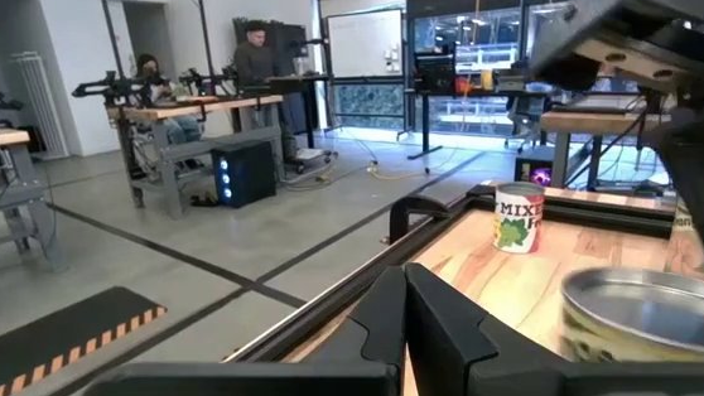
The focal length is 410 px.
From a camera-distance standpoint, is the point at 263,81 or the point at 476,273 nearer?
the point at 476,273

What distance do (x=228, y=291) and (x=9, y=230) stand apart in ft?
6.177

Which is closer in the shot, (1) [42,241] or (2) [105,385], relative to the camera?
(2) [105,385]

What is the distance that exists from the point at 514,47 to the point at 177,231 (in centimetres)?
401.4

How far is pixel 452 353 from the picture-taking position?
0.064 metres

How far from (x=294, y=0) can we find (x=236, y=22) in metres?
1.079

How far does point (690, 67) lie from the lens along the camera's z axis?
0.470ft

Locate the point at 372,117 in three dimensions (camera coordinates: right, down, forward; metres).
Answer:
(0.290, -1.102, 5.674)

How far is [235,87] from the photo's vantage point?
151.28 inches

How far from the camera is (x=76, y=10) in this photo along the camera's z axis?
16.411ft

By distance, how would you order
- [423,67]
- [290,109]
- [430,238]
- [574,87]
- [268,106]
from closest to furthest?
[574,87]
[430,238]
[268,106]
[423,67]
[290,109]

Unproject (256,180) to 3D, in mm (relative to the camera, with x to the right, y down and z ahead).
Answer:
(-843, -149, 3659)

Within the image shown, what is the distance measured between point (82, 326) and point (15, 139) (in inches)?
42.74

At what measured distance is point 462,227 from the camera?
0.650 meters

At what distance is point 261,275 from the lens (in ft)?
7.714

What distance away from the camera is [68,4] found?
4927mm

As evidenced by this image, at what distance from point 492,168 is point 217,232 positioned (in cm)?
273.2

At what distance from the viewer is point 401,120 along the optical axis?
17.953ft

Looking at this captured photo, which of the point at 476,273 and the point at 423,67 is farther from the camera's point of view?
the point at 423,67

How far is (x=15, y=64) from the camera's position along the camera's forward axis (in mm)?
5226

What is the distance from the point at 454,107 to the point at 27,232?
4.331 meters

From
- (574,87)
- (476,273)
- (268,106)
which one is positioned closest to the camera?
(574,87)

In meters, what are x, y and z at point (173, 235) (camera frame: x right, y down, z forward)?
(-1.316, 0.276, 3.037)
